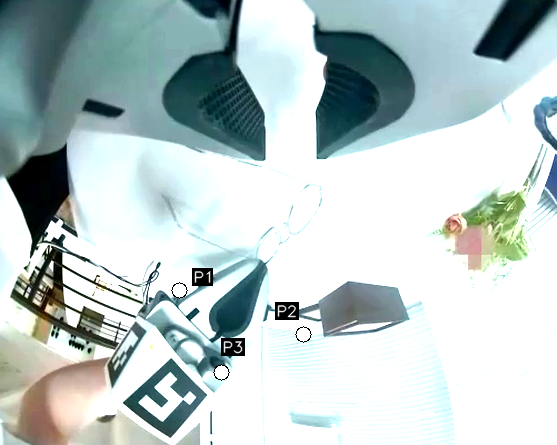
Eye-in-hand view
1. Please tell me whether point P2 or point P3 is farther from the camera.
point P2
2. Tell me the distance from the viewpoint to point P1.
around 36.1 cm
